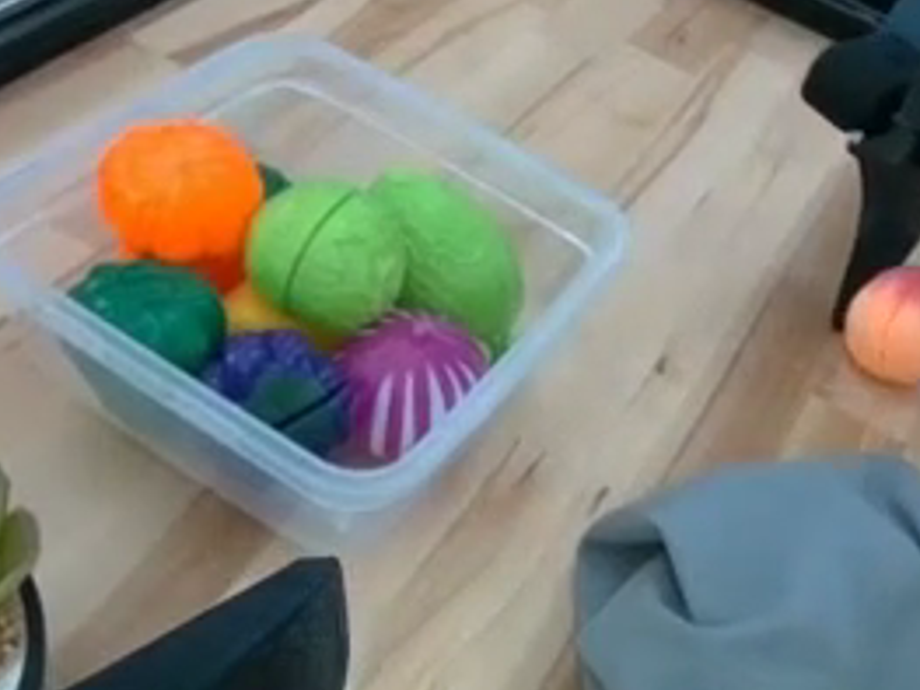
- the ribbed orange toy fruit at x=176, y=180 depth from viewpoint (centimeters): 36.3
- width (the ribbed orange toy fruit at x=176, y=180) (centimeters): 5.1
